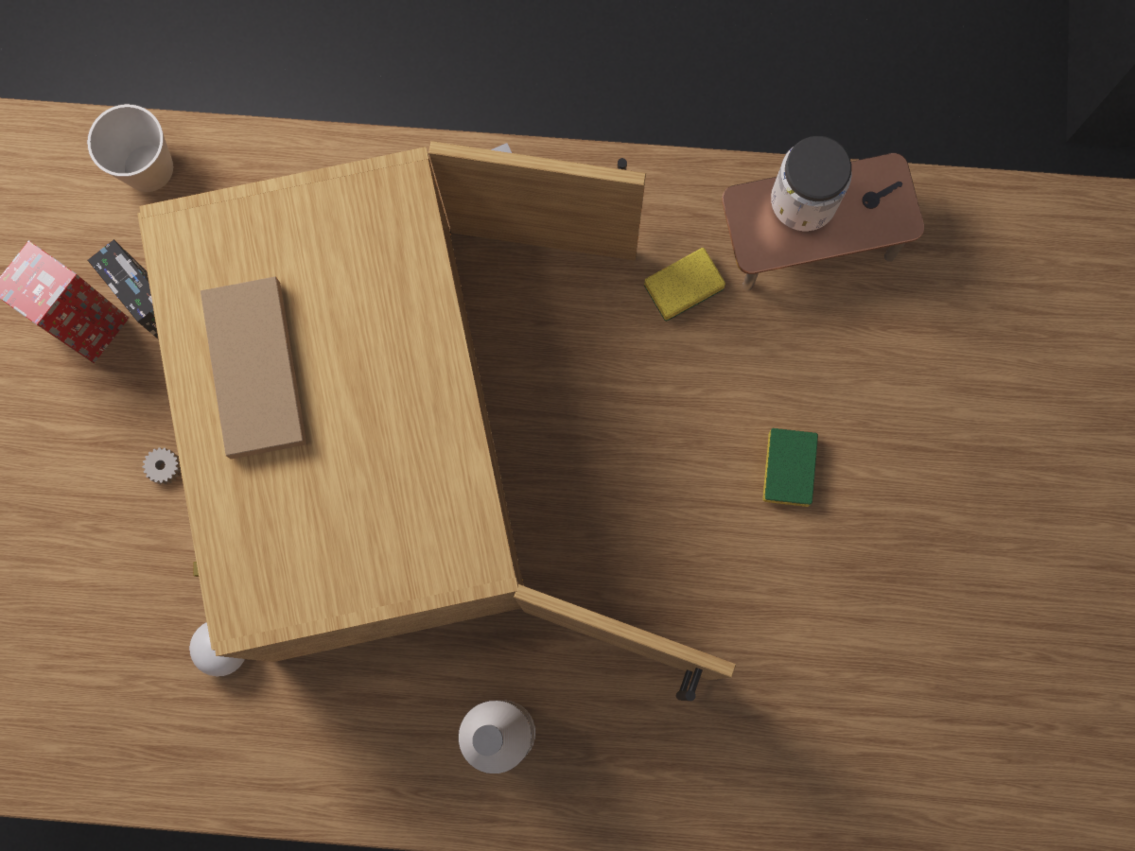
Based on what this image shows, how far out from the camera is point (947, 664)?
176.8 cm

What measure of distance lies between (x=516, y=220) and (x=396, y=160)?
0.23 metres

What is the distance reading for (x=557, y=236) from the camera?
1.81m

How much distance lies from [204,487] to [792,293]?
767mm

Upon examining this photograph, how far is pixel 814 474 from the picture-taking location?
1811mm

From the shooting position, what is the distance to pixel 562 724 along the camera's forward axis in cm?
176.0

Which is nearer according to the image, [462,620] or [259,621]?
[259,621]

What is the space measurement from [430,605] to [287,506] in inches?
7.15

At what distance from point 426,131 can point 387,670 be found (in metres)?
0.68

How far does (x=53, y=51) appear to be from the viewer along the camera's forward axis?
272.3 centimetres

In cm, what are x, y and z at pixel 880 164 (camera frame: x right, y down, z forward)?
(37.6, -31.3, 177.6)

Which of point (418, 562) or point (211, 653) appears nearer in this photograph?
point (418, 562)

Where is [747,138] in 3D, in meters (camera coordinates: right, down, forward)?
(0.326, -0.520, 2.679)

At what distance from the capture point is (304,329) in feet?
5.11

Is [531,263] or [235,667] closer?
[235,667]

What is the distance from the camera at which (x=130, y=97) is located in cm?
270.5

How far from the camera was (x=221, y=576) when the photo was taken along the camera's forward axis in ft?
4.96
